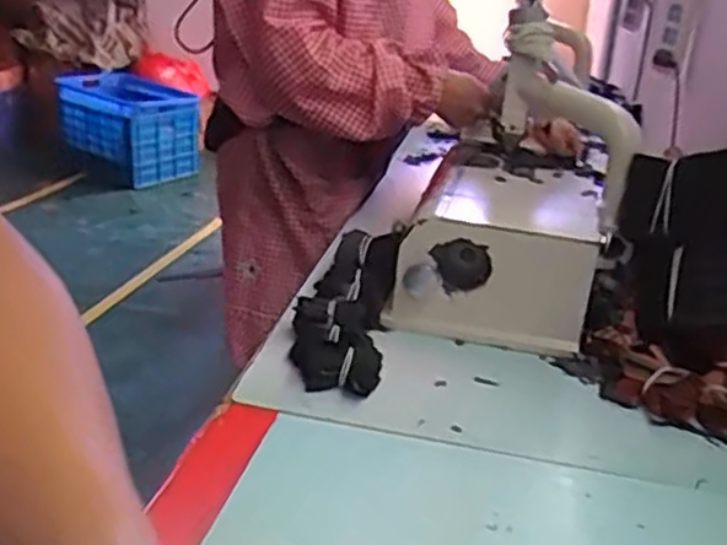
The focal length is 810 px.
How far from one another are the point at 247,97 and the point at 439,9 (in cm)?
51.0

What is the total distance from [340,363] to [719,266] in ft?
1.496

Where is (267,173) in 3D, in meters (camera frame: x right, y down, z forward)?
(-0.151, -0.155, 1.267)

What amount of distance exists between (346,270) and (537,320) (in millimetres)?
240

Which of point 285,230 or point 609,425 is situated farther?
point 285,230

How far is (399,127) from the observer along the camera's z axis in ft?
3.991

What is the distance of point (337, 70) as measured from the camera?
116.5 cm

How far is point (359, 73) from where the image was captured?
1.153 meters

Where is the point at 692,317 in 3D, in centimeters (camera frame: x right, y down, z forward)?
(37.1, 5.1, 90.7)

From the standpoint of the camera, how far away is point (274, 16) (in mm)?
1124

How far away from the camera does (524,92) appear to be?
3.581 ft

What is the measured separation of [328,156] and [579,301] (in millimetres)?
534

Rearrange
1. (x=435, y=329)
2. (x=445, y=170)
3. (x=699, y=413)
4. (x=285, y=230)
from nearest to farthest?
1. (x=699, y=413)
2. (x=435, y=329)
3. (x=445, y=170)
4. (x=285, y=230)

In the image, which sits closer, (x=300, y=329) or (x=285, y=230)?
(x=300, y=329)

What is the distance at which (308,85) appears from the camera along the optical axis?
112.7cm

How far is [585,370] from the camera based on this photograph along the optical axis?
91.2 cm

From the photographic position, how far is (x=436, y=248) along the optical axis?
36.37 inches

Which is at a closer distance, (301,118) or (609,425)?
(609,425)

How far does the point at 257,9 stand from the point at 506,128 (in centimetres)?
39.5

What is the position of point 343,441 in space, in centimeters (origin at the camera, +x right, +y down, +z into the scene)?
(-1.9, 15.7, 75.2)

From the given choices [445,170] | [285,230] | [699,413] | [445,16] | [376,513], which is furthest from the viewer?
[445,16]

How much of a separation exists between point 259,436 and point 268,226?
585 millimetres

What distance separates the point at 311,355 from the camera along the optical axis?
0.848 metres
